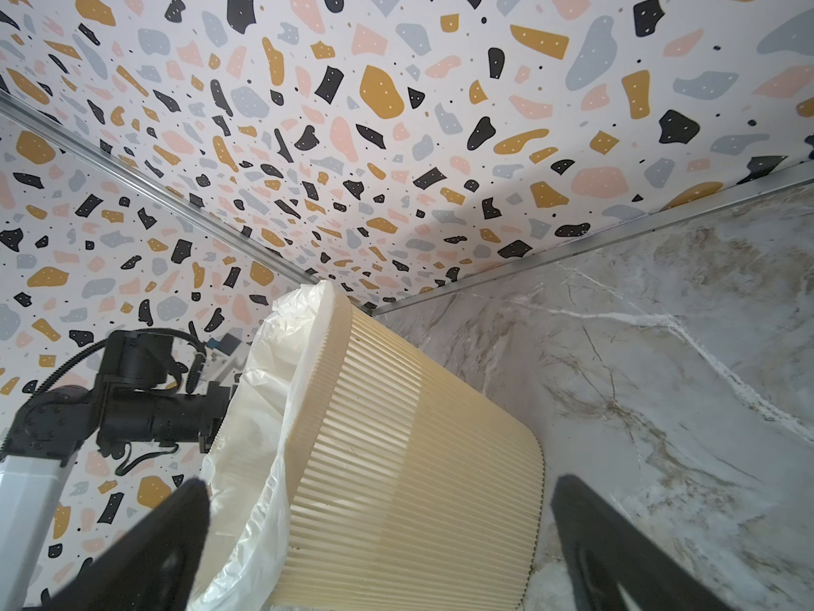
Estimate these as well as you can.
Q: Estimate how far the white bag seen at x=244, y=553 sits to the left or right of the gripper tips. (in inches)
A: 3.4 to the left
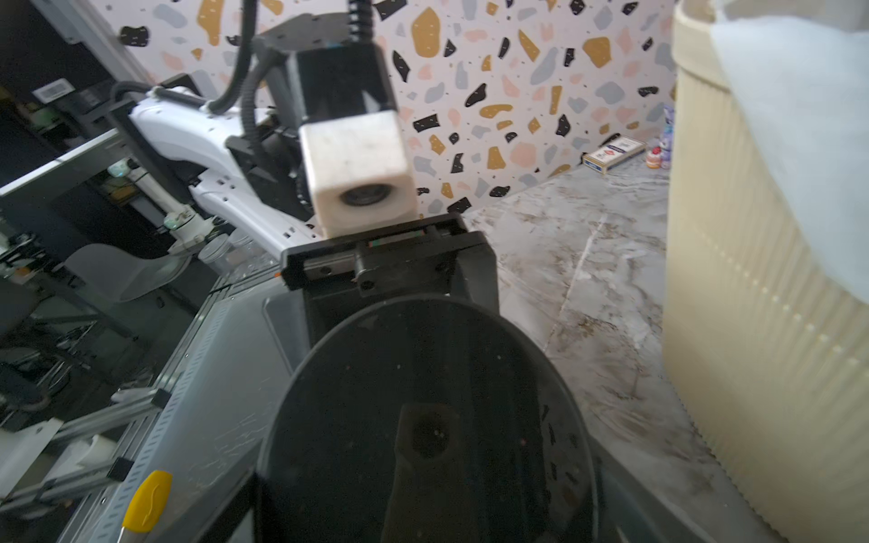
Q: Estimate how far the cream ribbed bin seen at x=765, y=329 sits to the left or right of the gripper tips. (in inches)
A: 6.8 to the right
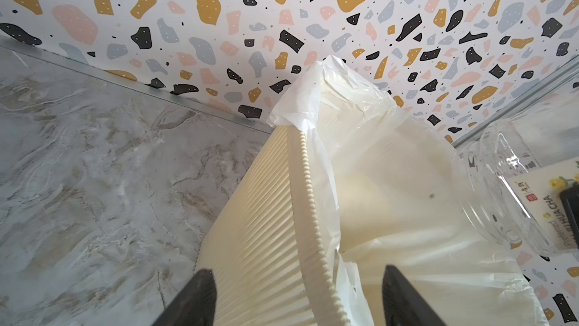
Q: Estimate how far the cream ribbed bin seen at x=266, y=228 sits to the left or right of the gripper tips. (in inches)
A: 0.9 to the left
